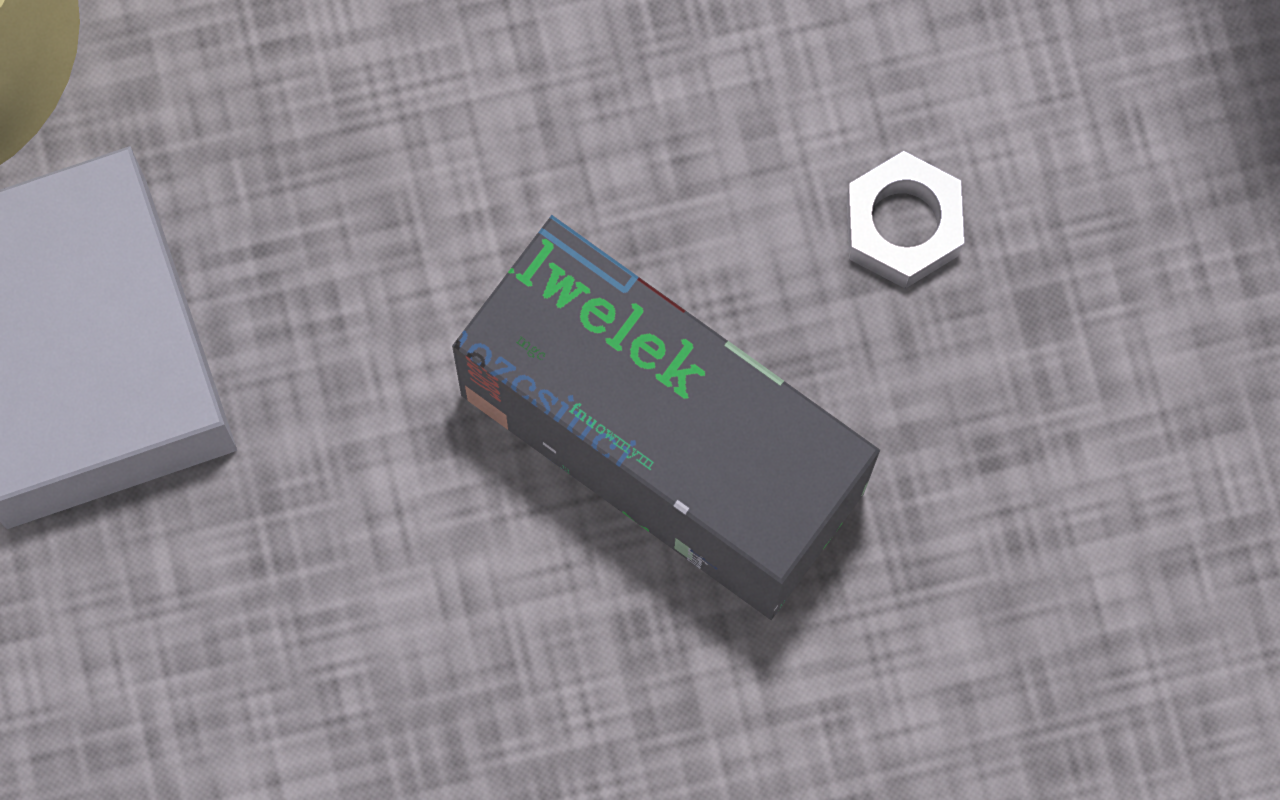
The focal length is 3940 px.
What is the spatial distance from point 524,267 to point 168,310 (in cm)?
8.4

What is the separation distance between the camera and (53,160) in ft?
3.032

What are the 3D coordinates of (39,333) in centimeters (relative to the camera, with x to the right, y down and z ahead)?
(-13.4, -1.5, 88.2)

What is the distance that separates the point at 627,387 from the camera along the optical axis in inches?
33.71

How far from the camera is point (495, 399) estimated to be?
2.902 ft

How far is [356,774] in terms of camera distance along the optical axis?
2.942 feet

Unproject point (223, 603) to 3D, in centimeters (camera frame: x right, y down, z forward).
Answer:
(-9.6, 4.7, 90.4)

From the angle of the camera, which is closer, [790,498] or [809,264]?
[790,498]

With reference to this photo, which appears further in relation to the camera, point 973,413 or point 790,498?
point 973,413

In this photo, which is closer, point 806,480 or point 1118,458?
point 806,480

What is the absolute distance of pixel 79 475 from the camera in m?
0.878

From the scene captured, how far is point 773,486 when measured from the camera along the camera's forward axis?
2.796 feet

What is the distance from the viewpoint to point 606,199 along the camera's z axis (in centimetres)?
92.4

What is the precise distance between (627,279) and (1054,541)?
124 millimetres

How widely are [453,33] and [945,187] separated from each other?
0.402 ft

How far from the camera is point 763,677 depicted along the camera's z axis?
35.51 inches
